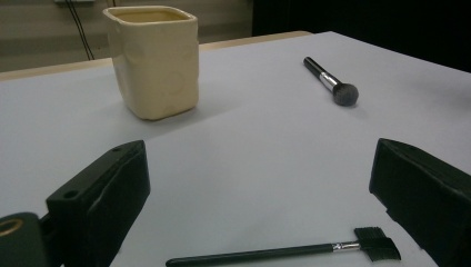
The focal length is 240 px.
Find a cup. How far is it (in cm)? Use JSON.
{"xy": [152, 31], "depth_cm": 22.3}
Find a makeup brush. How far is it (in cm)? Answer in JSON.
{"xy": [343, 91], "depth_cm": 34.2}
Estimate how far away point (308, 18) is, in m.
1.393
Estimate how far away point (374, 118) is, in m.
0.330
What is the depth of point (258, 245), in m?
0.174
